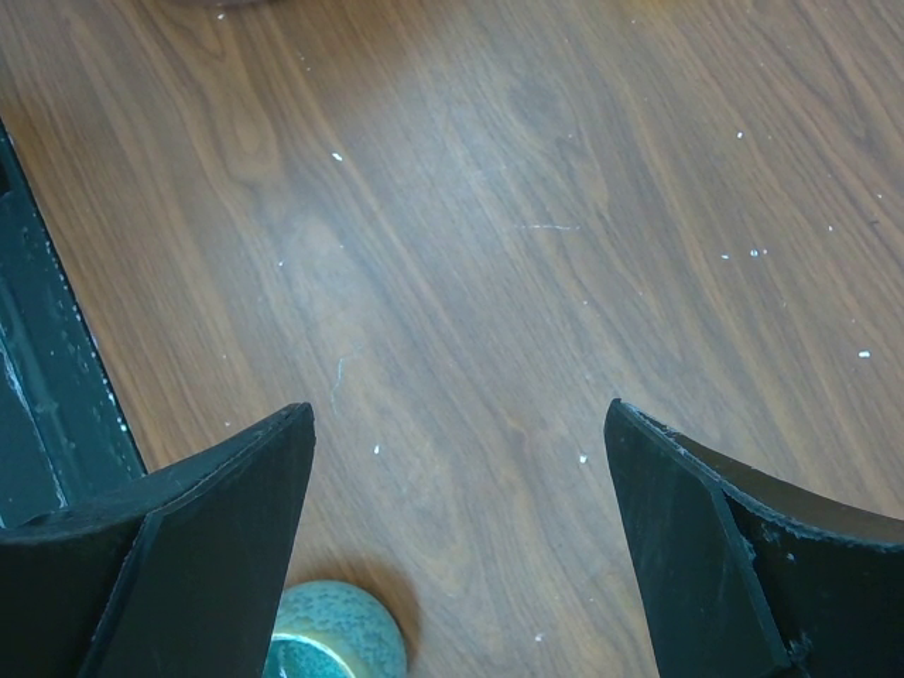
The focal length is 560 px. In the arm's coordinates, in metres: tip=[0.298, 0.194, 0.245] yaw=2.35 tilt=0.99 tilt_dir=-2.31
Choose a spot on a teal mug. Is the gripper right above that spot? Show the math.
Teal mug: pixel (332, 636)
Going straight down, the gripper lands at: (491, 411)
Error right in the image ≈ -0.085 m
Error up in the image ≈ -0.123 m
Image right, in the arm's axes = (cos(yaw), sin(yaw)) = (cos(2.35), sin(2.35)) = (-0.703, 0.711)
Image up, in the arm's axes = (-sin(yaw), cos(yaw)) = (-0.711, -0.703)
Move = error right * image right + error up * image up = -0.085 * (-0.703, 0.711) + (-0.123) * (-0.711, -0.703) = (0.147, 0.026) m
Target = tip + move = (0.298, 0.194) + (0.147, 0.026) = (0.445, 0.220) m
Distance to move = sqrt(0.147^2 + 0.026^2) = 0.149 m
Lined up (within 0.02 m)? 0.149 >= 0.02, so no
